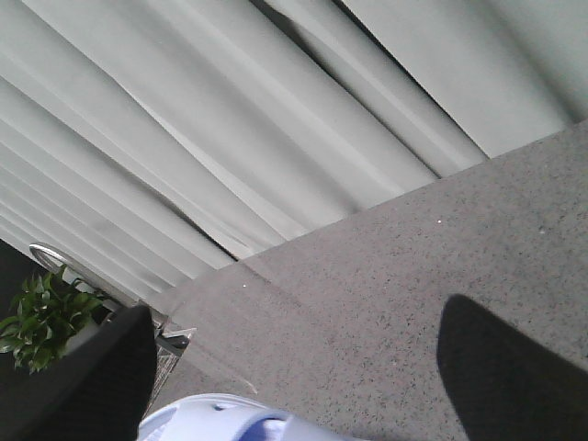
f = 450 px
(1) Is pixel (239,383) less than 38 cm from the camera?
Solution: No.
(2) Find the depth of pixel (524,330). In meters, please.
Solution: 0.355 m.
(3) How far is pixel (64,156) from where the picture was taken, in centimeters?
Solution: 99.0 cm.
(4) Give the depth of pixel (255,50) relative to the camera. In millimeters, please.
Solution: 567 mm.
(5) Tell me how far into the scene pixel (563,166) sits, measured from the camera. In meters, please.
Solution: 0.445 m.
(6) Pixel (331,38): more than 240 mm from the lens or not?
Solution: Yes.
